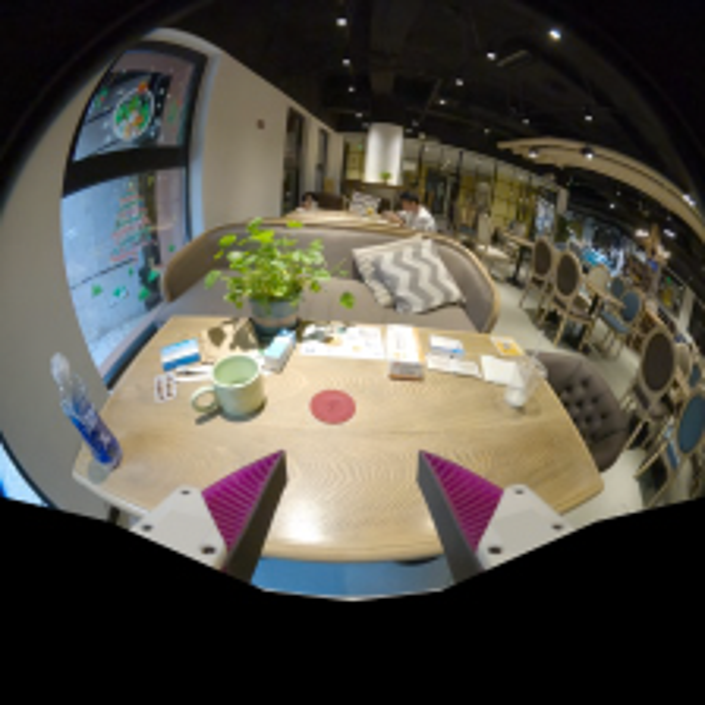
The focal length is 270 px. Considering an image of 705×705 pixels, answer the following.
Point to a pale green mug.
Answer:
[237, 385]

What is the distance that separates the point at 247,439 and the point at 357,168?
6.538 metres

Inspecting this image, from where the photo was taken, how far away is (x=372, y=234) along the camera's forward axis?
1.559 metres

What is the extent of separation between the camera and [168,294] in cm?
118.0

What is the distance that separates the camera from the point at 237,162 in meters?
1.826

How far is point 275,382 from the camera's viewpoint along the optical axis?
578 millimetres

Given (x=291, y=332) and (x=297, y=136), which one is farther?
(x=297, y=136)

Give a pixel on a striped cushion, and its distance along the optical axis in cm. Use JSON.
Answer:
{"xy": [410, 278], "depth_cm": 139.0}

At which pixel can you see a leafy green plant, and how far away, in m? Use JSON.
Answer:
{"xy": [269, 269], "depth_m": 0.590}

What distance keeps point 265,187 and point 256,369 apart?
2968 mm

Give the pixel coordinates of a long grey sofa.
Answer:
(332,269)

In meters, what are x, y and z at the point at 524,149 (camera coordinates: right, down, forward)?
(3.600, -4.272, 3.647)

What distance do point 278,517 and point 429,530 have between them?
22.5 cm

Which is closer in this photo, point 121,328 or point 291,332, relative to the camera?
point 291,332

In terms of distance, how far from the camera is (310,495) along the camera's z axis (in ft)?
1.235

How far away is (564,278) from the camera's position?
2.076m

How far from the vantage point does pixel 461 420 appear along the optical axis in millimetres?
531

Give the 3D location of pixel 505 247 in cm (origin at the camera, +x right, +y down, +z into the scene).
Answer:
(304.7, -209.9, 465.8)

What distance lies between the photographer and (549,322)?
2782 millimetres

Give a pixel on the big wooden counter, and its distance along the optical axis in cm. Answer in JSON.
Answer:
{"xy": [379, 442], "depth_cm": 47.5}

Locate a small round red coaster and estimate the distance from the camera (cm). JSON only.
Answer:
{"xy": [332, 407], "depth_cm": 53.4}

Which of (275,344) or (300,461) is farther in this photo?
(275,344)

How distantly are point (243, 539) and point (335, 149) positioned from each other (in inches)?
262.43
